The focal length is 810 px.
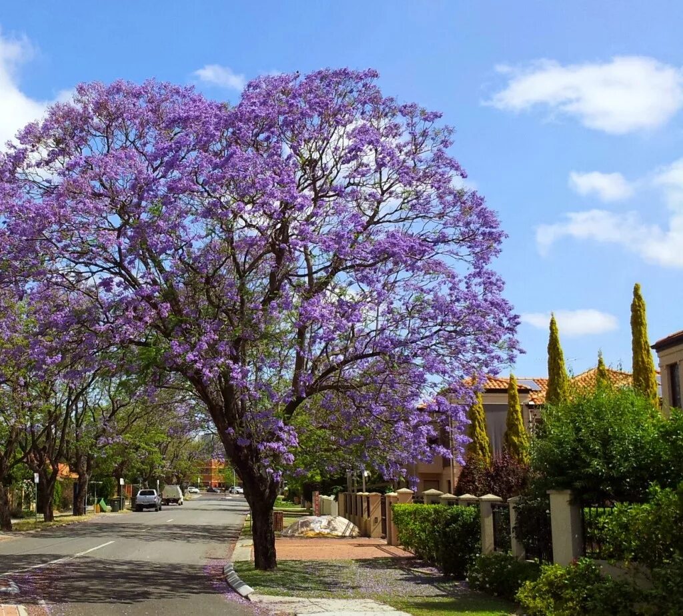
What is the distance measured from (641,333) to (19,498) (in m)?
40.8

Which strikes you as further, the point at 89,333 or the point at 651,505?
the point at 89,333

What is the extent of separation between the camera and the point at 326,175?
18.1 meters

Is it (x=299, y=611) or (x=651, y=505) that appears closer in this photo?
(x=651, y=505)

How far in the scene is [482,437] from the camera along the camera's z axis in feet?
117

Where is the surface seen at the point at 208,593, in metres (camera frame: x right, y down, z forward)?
(-2.66, 5.70, 16.11)

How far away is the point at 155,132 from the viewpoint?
1828 centimetres

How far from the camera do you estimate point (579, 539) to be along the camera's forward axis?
40.1 ft

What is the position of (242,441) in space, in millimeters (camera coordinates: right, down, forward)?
(-2102, 2838, 17109)

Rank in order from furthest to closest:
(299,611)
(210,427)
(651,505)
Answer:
1. (210,427)
2. (299,611)
3. (651,505)

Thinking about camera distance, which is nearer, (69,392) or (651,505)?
(651,505)

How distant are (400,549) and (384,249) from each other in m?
13.8

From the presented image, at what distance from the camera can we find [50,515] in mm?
43844

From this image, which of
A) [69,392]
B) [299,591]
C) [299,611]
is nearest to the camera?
[299,611]

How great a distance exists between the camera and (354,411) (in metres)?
19.1

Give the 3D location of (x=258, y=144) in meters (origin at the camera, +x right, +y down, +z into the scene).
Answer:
(-1.80, -3.55, 17.50)

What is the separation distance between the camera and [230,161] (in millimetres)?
15805

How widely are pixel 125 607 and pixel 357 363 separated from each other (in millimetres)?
7737

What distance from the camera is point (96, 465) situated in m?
54.8

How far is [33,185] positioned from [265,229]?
17.8ft

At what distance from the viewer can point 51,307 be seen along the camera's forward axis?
17516mm

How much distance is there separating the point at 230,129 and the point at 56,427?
28605 mm

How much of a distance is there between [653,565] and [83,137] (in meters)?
14.5
